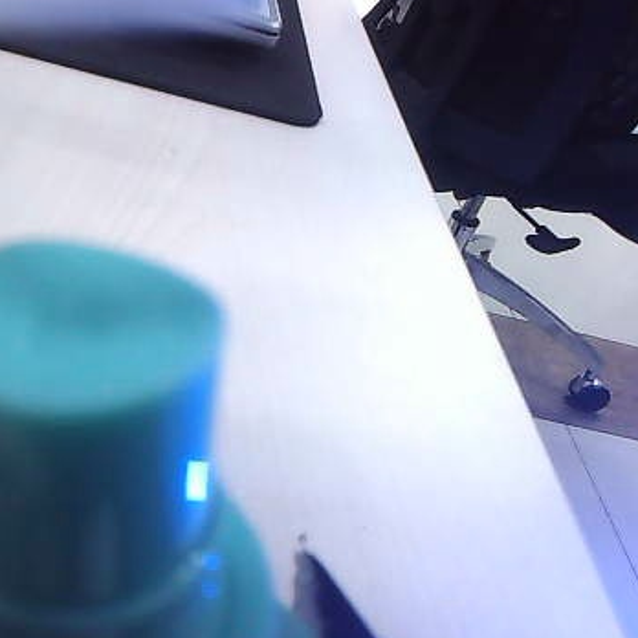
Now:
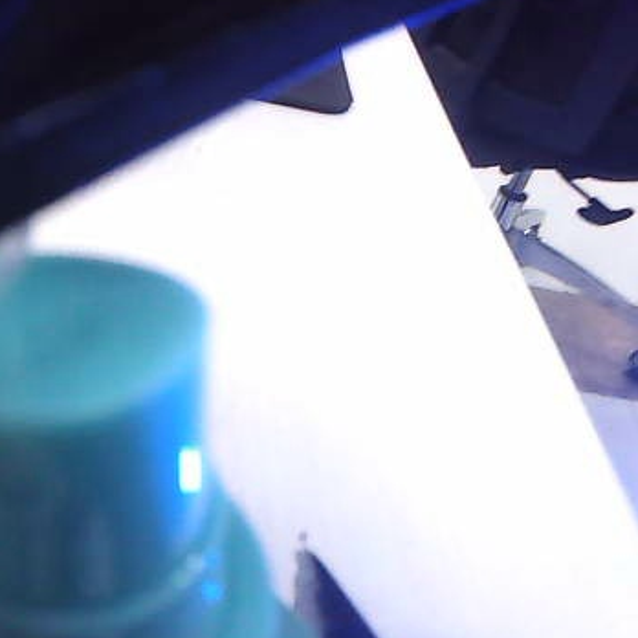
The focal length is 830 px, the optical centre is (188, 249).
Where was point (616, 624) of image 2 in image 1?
[551, 624]
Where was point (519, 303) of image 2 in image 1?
[469, 321]
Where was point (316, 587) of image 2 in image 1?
on the gripper
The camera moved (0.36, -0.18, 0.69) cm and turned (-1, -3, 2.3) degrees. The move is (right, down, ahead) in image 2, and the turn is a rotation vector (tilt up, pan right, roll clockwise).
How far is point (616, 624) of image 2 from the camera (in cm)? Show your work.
Same point in image 1: (551, 624)
Lens distortion: small
With the camera's turn undone = (551, 624) rotated by (1, 3, -2.3) degrees = (616, 600)
Shift in y = 600 − 624 = -24 px
Pixels from centre = 600 − 249 = 351 px
Depth = (focal length × move down − pixels from centre × move ahead) / shift = (830 × (-0.18) − 351 × 0.69) / (-24) = (-149.4 − 242.19) / (-24) = -391.59 / (-24) = 16.3 cm
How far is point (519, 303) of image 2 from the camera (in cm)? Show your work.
Same point in image 1: (469, 321)
Lens distortion: small
With the camera's turn undone = (469, 321) rotated by (1, 3, -2.3) degrees = (520, 295)
Shift in y = 295 − 303 = -8 px, too small to triangulate
Estimated depth ≈ 24.5 cm
